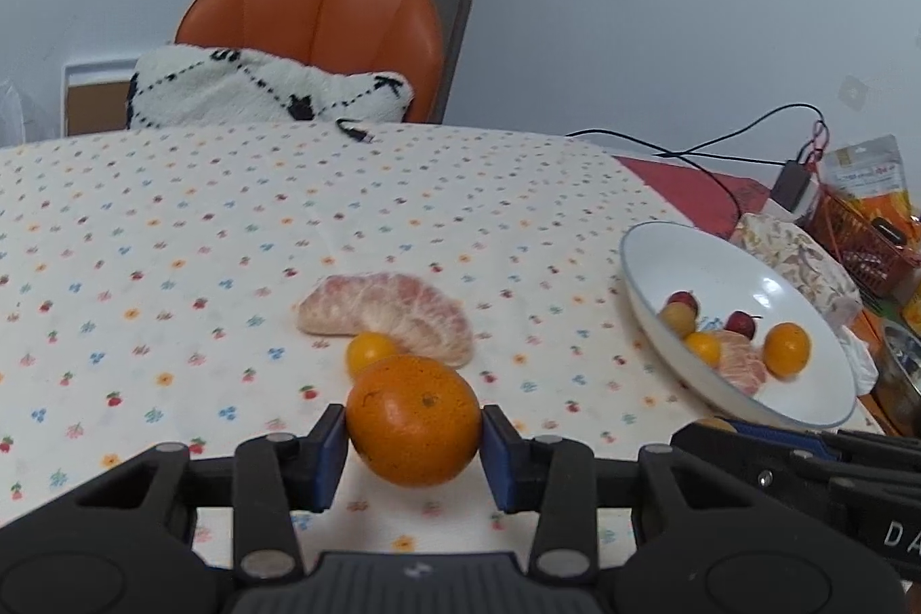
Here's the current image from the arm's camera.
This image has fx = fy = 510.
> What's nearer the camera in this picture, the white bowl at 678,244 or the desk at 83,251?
The closer one is the desk.
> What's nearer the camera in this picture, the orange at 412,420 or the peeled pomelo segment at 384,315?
The closer one is the orange.
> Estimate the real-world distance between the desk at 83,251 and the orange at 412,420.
About 9.5 inches, straight-line.
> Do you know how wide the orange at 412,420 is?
Approximately 1.5 inches.
